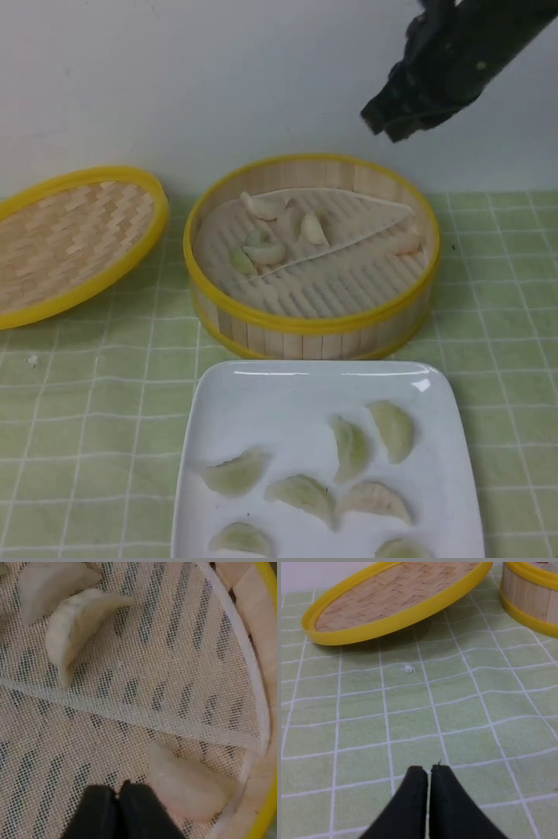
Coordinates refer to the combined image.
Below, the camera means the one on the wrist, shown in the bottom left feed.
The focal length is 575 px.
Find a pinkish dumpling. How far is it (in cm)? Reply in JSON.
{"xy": [189, 785], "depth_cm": 27.3}
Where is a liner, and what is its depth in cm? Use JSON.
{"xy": [87, 706], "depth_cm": 28.4}
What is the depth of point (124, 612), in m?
0.294
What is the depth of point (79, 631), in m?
0.289
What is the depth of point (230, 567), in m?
0.300
